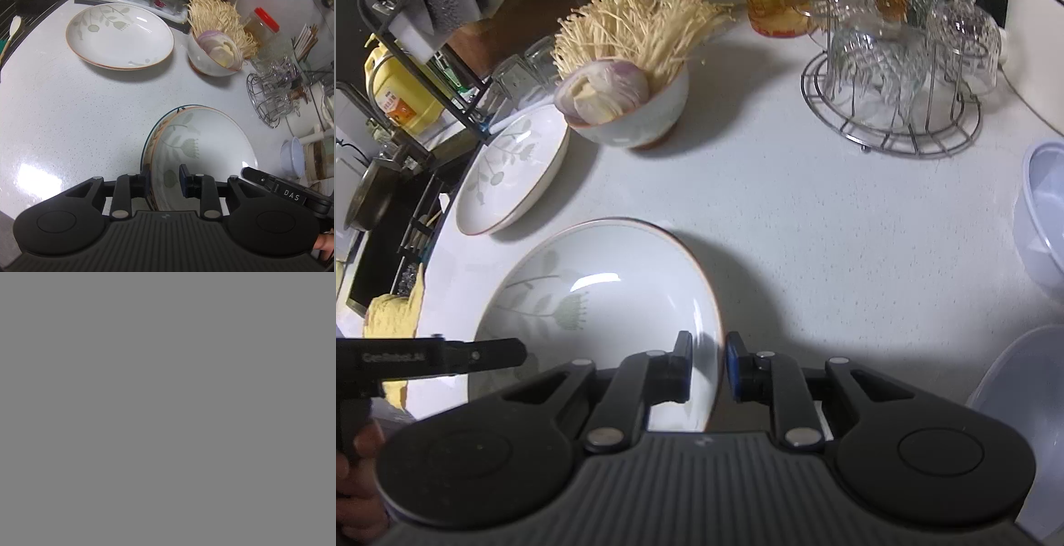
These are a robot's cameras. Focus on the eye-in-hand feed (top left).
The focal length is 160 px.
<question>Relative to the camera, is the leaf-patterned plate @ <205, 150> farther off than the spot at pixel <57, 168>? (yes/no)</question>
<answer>Yes.</answer>
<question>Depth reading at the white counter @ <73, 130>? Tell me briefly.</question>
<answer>Close to 0.172 m.</answer>
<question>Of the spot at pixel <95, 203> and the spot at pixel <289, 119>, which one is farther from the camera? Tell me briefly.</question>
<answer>The spot at pixel <289, 119> lies farther out.</answer>
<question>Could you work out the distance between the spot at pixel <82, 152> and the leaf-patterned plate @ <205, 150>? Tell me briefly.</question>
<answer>I'd say 0.162 m.</answer>
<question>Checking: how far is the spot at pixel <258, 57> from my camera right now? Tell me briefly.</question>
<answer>About 0.392 m.</answer>
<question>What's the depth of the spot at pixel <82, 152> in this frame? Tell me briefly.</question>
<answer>I'd say 0.170 m.</answer>
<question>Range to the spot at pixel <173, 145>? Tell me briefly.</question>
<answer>Around 0.191 m.</answer>
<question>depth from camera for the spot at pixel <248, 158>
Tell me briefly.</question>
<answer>Its depth is about 0.217 m.</answer>
